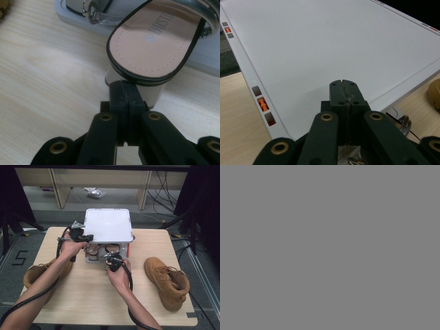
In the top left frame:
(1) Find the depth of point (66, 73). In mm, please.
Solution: 178
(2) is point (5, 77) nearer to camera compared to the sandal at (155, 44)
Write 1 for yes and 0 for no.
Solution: 0
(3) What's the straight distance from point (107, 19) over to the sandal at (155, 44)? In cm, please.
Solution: 9.6
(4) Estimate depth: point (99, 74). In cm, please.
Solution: 17.4
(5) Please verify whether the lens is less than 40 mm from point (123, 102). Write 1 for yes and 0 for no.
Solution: 0
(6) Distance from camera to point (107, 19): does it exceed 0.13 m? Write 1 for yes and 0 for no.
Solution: 1
